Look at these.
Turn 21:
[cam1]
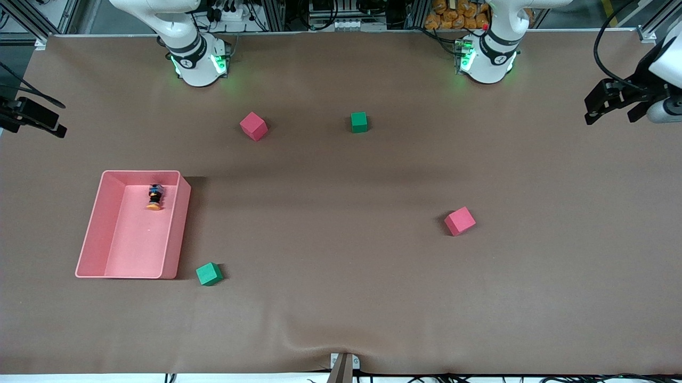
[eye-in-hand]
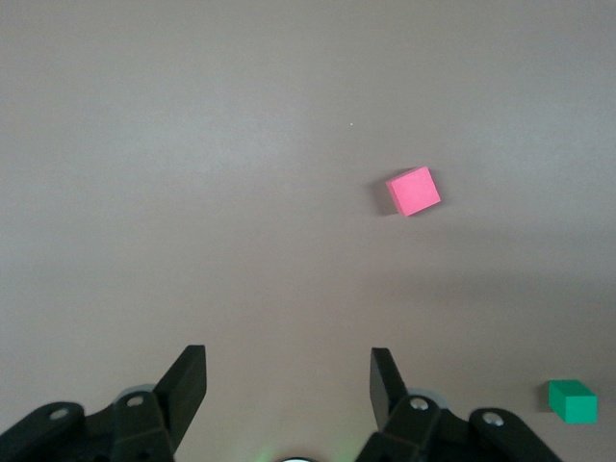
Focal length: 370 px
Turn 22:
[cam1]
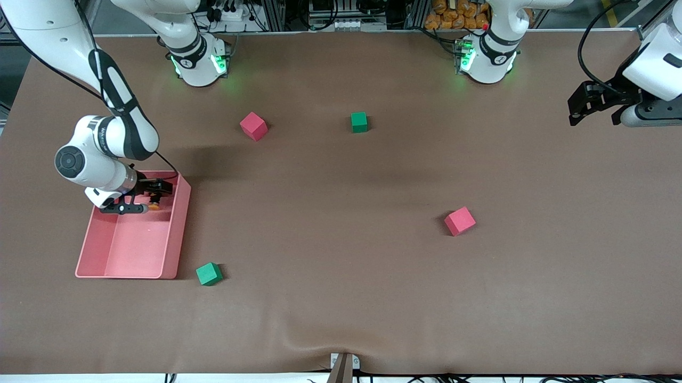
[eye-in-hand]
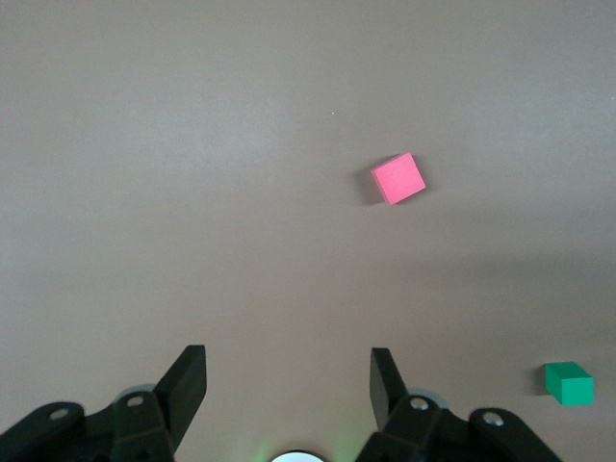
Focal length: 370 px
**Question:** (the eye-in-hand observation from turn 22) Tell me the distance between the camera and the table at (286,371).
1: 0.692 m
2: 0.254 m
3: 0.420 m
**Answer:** 1

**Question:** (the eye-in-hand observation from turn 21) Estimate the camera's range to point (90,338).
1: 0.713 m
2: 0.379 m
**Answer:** 1

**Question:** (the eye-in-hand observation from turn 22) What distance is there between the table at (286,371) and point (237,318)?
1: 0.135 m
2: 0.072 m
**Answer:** 1

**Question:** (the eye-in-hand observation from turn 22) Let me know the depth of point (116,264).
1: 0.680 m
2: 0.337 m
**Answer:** 1

